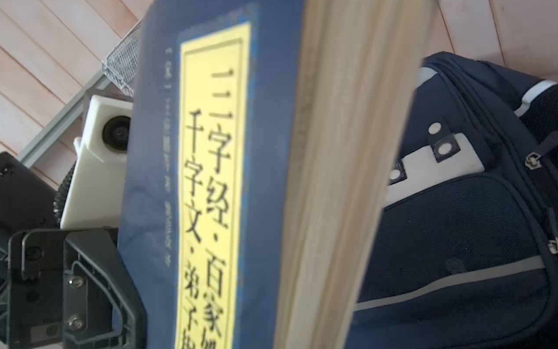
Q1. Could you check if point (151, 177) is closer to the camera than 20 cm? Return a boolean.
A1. true

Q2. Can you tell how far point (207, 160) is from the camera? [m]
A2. ~0.075 m

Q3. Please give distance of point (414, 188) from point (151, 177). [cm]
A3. ~32.0 cm

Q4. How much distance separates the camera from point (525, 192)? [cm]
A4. ~28.4 cm

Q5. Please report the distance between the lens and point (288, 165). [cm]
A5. ~5.6 cm

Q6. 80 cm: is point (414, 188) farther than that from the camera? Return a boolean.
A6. false

